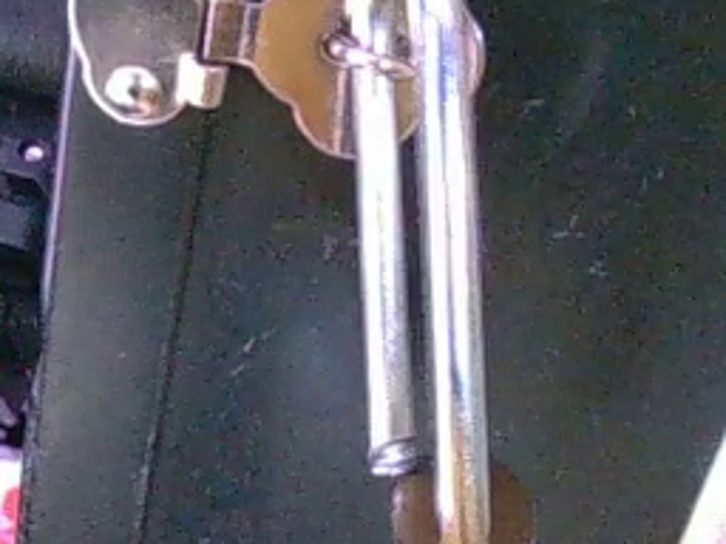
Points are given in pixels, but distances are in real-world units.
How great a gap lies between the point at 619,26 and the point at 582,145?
0.014m

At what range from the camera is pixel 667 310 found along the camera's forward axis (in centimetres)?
13.0

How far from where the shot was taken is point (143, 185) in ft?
0.383

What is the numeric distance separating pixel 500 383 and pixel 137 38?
2.38 inches

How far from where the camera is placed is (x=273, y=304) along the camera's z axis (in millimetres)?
127

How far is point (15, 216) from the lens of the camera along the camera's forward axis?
0.424 ft

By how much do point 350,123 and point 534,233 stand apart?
28 millimetres

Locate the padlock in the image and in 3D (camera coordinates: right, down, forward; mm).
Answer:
[466,528], at (8, 19, 85)

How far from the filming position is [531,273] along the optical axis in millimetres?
127

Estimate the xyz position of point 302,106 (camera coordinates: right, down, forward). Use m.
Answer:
(-0.006, -0.016, 0.108)

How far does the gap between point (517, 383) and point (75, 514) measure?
0.058m

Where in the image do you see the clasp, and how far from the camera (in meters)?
[165, 41], 0.104 meters

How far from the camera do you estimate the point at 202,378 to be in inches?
5.20

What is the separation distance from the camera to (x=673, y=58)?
11.3 centimetres

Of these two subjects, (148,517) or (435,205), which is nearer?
(435,205)

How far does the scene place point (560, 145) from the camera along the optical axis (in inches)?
4.65

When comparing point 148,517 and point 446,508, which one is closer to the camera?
point 446,508

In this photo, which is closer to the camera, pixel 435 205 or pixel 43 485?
pixel 435 205

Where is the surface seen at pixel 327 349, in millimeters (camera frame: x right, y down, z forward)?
(-4, 9, 131)
